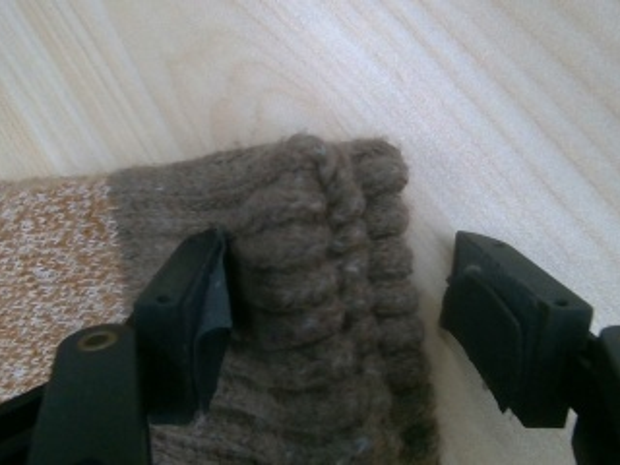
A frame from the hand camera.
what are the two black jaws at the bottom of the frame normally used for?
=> They're used to grip and hold objects.
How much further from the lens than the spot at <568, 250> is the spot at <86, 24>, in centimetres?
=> ~2.7 cm
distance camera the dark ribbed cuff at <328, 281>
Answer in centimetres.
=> ~8.5 cm
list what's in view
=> knitted fabric, black gripper fingers, pale wood-grain surface
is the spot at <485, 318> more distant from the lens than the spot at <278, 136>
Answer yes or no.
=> no
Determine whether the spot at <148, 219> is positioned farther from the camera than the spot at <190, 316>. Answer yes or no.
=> yes
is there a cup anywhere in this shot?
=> No, there's no cup in view.
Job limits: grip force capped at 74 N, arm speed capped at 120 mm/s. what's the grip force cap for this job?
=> 74 N
